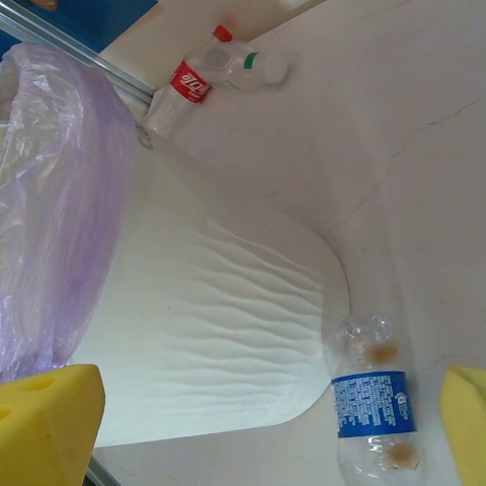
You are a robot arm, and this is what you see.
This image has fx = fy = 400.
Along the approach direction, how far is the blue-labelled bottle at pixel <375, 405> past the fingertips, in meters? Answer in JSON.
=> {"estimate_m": 0.127}
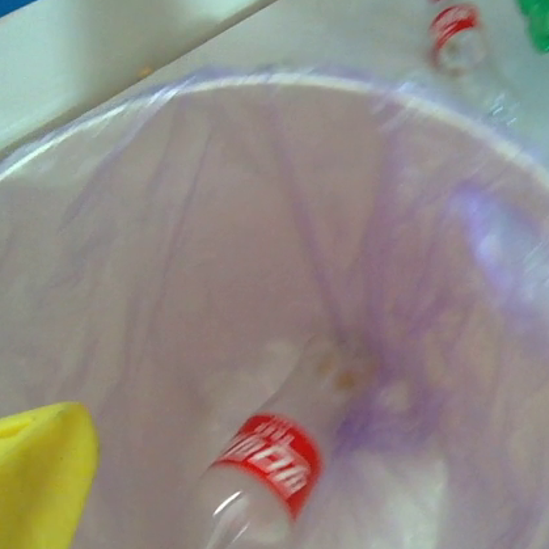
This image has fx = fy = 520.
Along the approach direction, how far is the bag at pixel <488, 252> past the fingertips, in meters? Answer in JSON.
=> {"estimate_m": 0.131}
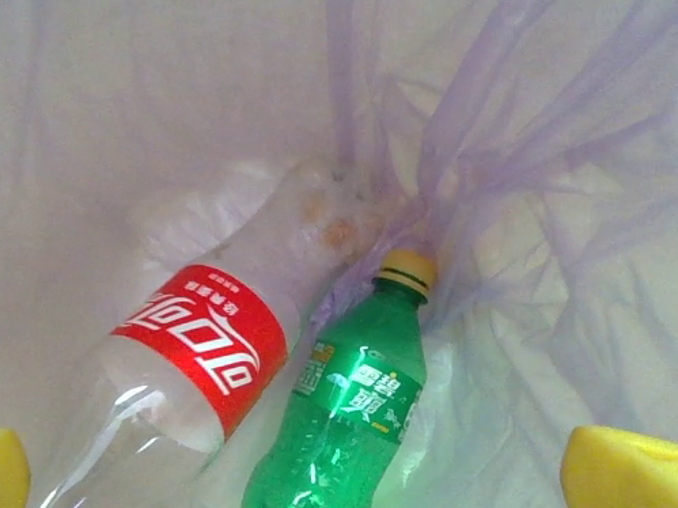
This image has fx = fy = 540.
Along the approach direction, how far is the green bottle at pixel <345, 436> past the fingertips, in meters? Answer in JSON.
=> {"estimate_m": 0.126}
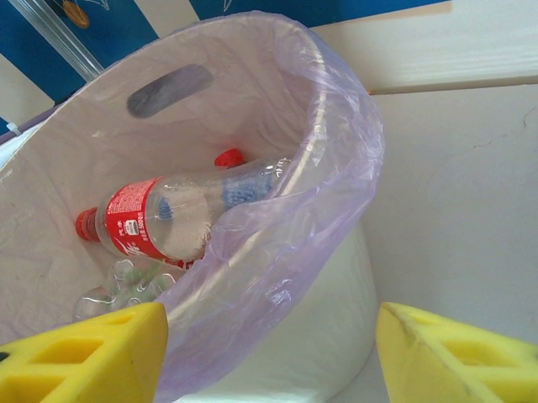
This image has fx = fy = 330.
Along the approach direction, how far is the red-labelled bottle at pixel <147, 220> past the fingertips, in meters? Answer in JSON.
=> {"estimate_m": 0.121}
